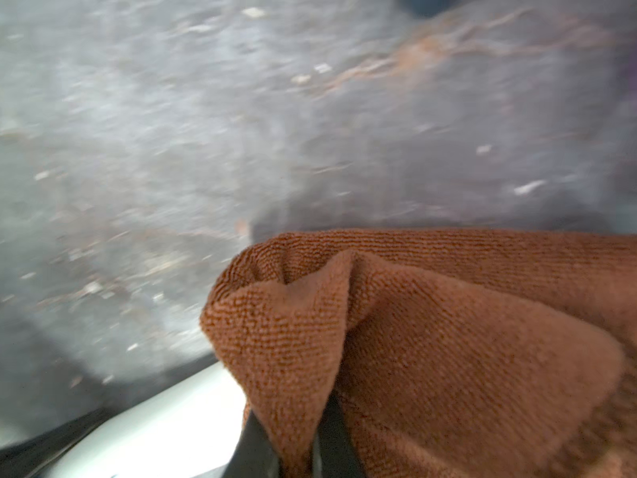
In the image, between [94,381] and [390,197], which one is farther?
[94,381]

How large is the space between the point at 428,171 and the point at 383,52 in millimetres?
39

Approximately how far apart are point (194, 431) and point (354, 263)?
9.1 centimetres

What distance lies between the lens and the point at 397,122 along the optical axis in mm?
93

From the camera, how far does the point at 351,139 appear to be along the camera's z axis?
3.71 inches

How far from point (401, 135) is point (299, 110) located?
0.117 feet

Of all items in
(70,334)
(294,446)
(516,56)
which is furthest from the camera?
(70,334)

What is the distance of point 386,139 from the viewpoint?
9.4cm

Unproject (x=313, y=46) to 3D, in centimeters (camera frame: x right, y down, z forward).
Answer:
(-0.2, -5.9, 8.7)

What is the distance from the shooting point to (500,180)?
0.098 m

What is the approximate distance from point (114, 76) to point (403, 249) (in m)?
0.120

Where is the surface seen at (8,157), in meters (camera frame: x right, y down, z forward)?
(-0.127, -0.031, 0.097)

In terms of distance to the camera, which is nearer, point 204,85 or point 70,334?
point 204,85

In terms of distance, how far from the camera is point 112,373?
123 mm

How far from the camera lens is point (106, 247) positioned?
10.6 centimetres

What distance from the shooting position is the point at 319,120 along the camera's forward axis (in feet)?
0.304

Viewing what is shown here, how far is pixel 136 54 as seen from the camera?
0.286 feet

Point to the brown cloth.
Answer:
(432, 352)
